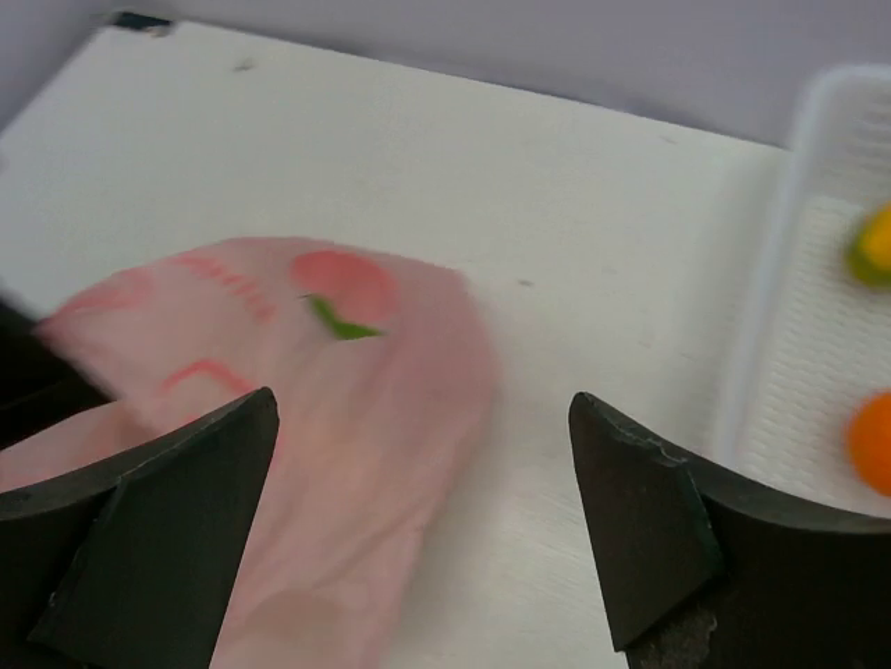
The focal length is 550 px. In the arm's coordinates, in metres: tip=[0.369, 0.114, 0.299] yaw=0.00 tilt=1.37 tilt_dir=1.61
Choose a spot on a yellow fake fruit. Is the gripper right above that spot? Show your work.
Yellow fake fruit: pixel (868, 257)
Where the gripper would land: (497, 543)
Gap right in the image ≈ 0.275 m
Gap up in the image ≈ 0.182 m
Image right, in the arm's axes = (cos(yaw), sin(yaw)) = (cos(0.00), sin(0.00)) = (1.000, 0.000)
Image up, in the arm's axes = (-sin(yaw), cos(yaw)) = (0.000, 1.000)
Move = gap right × image right + gap up × image up = 0.275 × (1.000, 0.000) + 0.182 × (0.000, 1.000) = (0.275, 0.182) m
New position = tip + move = (0.369, 0.114) + (0.275, 0.182) = (0.644, 0.296) m
Distance to move = √(0.275² + 0.182²) = 0.330 m
Lined up (within 0.02 m)? 0.330 ≥ 0.02, so no
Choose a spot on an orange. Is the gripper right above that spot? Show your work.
Orange: pixel (865, 442)
Where the gripper would land: (497, 543)
Gap right in the image ≈ 0.227 m
Gap up in the image ≈ 0.046 m
Image right, in the arm's axes = (cos(yaw), sin(yaw)) = (cos(0.00), sin(0.00)) = (1.000, 0.000)
Image up, in the arm's axes = (-sin(yaw), cos(yaw)) = (0.000, 1.000)
Move = gap right × image right + gap up × image up = 0.227 × (1.000, 0.000) + 0.046 × (0.000, 1.000) = (0.227, 0.046) m
New position = tip + move = (0.369, 0.114) + (0.227, 0.046) = (0.596, 0.160) m
Distance to move = √(0.227² + 0.046²) = 0.232 m
Lined up (within 0.02 m)? 0.232 ≥ 0.02, so no
